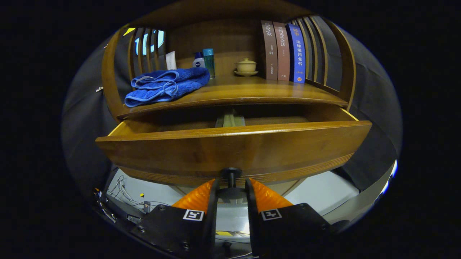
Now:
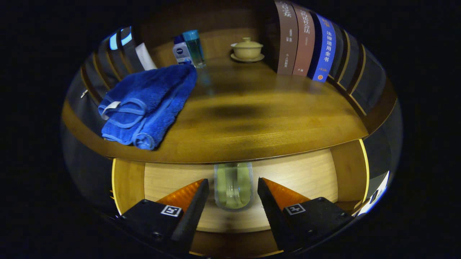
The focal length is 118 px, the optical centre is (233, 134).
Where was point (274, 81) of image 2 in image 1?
[263, 81]
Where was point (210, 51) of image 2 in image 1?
[219, 70]
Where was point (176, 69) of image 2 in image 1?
[197, 68]
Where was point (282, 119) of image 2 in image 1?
[267, 89]
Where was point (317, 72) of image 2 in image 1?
[295, 75]
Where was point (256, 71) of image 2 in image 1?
[252, 80]
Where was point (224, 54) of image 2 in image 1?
[229, 72]
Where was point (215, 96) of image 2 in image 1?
[222, 85]
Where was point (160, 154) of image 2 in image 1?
[175, 102]
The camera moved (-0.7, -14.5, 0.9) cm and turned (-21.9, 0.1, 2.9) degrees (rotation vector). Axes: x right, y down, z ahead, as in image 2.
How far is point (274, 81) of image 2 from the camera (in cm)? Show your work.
Same point in image 1: (263, 81)
Lens distortion: too large to triangulate
Estimated depth ≈ 18.7 cm
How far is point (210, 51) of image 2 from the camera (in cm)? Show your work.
Same point in image 1: (219, 70)
Lens distortion: too large to triangulate
Estimated depth ≈ 26.3 cm
